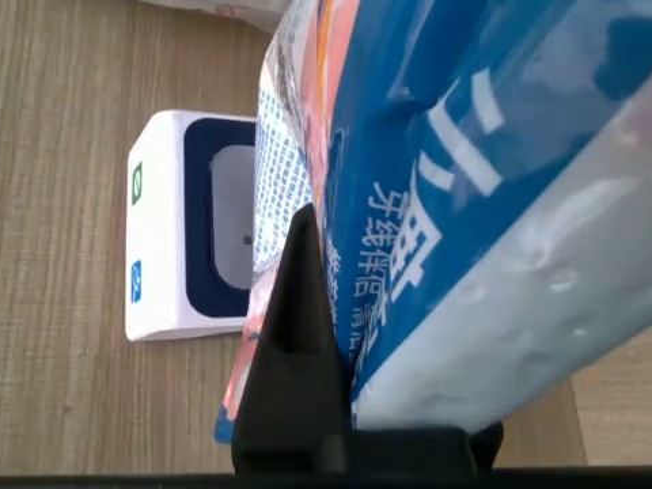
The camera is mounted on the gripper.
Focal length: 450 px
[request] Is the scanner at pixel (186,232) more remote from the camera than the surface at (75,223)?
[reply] No.
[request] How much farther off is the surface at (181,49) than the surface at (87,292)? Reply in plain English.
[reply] 5.7cm, approximately.
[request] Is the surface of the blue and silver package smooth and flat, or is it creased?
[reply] Creased and uneven.
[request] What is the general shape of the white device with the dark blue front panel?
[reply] It is box-shaped, with rounded corners on its front panel.
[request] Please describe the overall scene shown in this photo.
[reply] A black gripper is in front of a shiny blue and silver plastic package bearing white Chinese characters. Behind it, a white box-shaped device with a dark blue front panel rests on a wood-grain surface. Part of another pale item is visible at the top edge.
